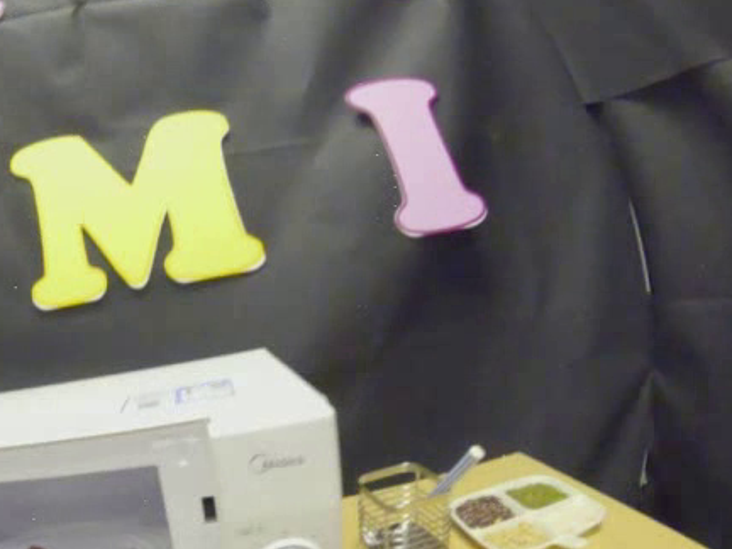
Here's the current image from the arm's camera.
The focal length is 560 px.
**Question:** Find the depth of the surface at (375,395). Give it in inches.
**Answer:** 32.1

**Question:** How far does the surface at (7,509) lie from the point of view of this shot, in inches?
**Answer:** 18.9

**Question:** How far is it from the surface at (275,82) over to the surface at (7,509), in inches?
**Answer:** 32.3

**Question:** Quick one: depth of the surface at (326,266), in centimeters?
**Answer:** 81.3

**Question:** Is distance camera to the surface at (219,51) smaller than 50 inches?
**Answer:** yep

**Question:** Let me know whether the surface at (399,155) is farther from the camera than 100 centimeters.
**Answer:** nope

